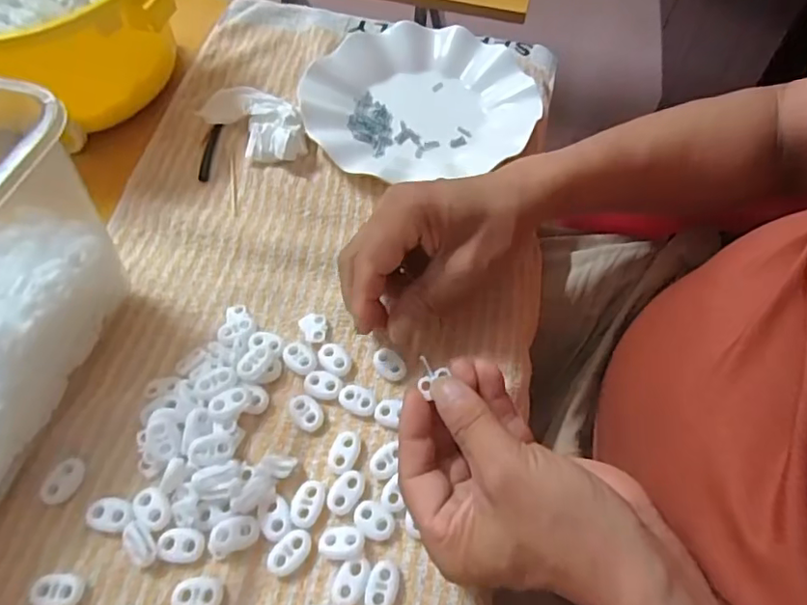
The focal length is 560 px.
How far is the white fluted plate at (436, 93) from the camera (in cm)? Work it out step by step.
Endpoints: (299, 112), (541, 90)
Real size ≈ 20.4 cm
Size in pixels = √((541 - 299)² + (112 - 90)²) = 243 px
Depth = focal length · real size / size in pixels = 560 · 20.4 / 243 = 47.0 cm
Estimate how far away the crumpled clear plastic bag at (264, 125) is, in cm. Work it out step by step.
Endpoints: (219, 90), (298, 159)
Real size ≈ 8.1 cm
Size in pixels = √((298 - 219)² + (159 - 90)²) = 105 px
Depth = focal length · real size / size in pixels = 560 · 8.1 / 105 = 43.2 cm
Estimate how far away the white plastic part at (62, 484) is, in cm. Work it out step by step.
Endpoints: (80, 458), (46, 504)
Real size ≈ 3.0 cm
Size in pixels = √((80 - 46)² + (504 - 458)²) = 57 px
Depth = focal length · real size / size in pixels = 560 · 3.0 / 57 = 29.5 cm
